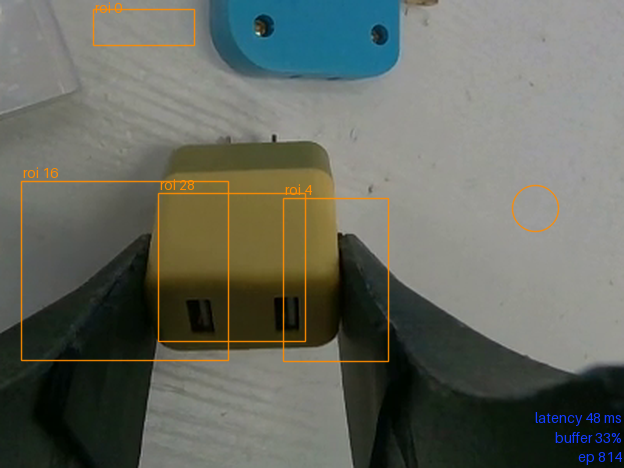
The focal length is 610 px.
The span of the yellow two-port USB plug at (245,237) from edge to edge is 40 millimetres.
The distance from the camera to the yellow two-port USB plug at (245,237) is 127 millimetres.
